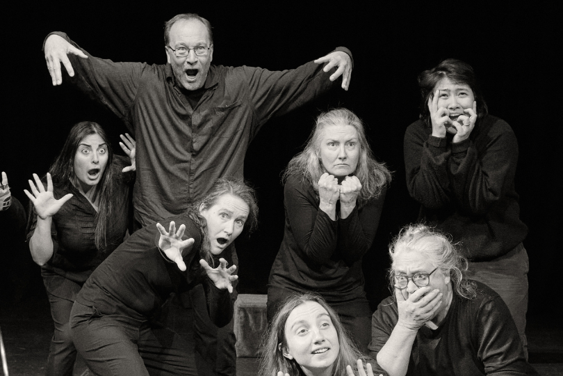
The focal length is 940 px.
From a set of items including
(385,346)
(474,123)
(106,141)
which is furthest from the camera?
(106,141)

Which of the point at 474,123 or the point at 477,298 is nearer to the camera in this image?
the point at 477,298

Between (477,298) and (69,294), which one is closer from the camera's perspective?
(477,298)

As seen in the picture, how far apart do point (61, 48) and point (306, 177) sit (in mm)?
1133

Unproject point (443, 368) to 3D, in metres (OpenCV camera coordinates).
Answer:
(0.51, 0.57, 2.92)

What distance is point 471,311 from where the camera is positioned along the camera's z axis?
2.87 metres

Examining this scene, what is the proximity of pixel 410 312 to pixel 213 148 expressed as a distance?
4.19ft

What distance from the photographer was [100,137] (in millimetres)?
4020

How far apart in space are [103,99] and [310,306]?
1.64 m

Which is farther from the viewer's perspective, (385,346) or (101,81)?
(101,81)

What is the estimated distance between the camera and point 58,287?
3.93 meters

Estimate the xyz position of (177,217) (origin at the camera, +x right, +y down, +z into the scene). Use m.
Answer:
(-0.37, 0.10, 3.33)

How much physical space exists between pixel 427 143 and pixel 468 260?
1.51ft

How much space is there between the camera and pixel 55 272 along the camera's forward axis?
3.97m

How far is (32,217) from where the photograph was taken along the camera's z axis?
390 cm

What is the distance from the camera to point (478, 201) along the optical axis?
337 cm

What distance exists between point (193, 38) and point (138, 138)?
46 cm

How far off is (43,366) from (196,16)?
7.62 ft

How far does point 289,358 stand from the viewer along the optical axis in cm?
268

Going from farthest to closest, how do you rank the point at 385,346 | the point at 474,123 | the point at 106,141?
the point at 106,141
the point at 474,123
the point at 385,346

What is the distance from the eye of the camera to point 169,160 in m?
3.74

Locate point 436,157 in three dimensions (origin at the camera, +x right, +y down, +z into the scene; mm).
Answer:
(554, -110, 3374)

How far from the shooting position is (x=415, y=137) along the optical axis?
3568mm
